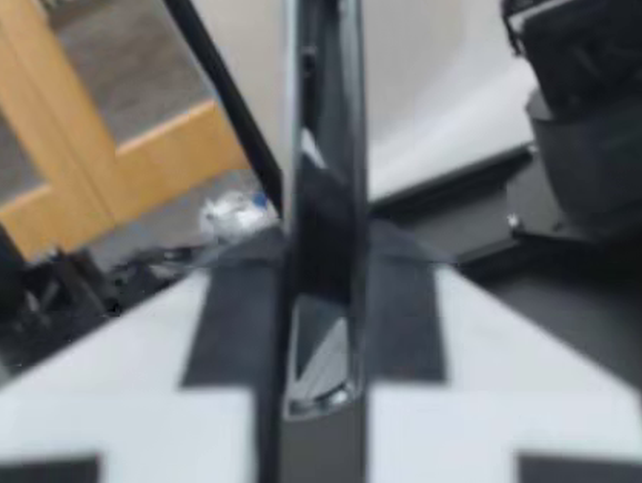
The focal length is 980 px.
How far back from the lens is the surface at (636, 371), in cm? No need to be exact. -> 55 centimetres, roughly.
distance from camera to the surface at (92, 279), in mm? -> It's about 897 millimetres away.
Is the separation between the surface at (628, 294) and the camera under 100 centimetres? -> Yes
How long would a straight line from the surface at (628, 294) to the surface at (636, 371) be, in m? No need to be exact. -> My estimate is 0.08 metres.
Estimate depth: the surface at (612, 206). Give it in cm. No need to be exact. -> Somewhere near 68 centimetres.
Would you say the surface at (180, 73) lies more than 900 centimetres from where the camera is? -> No
